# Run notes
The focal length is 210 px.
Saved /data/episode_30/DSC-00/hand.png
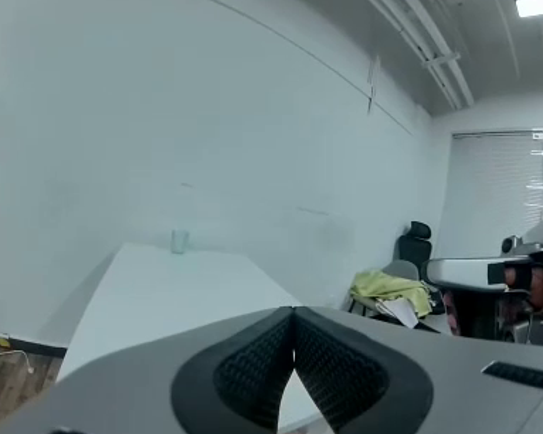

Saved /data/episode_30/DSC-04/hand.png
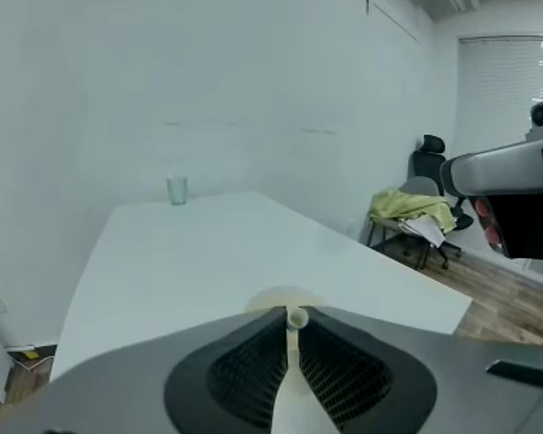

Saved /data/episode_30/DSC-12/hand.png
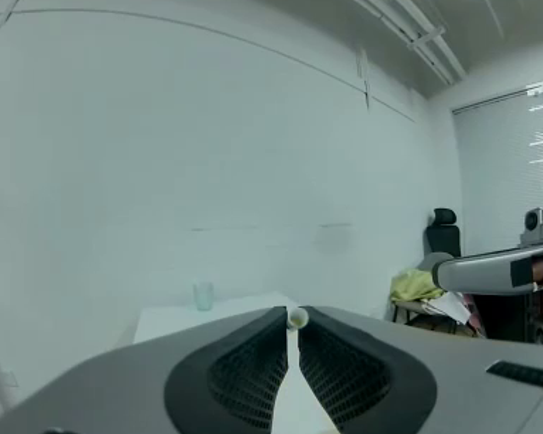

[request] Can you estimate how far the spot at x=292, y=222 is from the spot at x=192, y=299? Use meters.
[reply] Around 0.62 m.
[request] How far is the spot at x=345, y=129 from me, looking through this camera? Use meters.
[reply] Around 1.34 m.
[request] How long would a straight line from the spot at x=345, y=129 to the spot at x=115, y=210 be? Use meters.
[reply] Around 1.38 m.
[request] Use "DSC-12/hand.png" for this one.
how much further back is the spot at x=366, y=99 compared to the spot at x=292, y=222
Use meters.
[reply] Around 0.34 m.
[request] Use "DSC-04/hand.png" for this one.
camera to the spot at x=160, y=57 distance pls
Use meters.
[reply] Around 0.67 m.
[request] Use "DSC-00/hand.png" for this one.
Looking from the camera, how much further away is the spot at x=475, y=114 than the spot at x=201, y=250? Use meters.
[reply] Around 0.65 m.
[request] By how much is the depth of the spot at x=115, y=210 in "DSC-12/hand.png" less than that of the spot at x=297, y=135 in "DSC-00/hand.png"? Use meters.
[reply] 0.52 m.
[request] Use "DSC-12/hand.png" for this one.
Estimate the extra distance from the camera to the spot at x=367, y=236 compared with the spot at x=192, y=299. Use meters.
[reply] Around 0.54 m.
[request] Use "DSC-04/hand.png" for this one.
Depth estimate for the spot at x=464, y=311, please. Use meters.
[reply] Around 0.26 m.
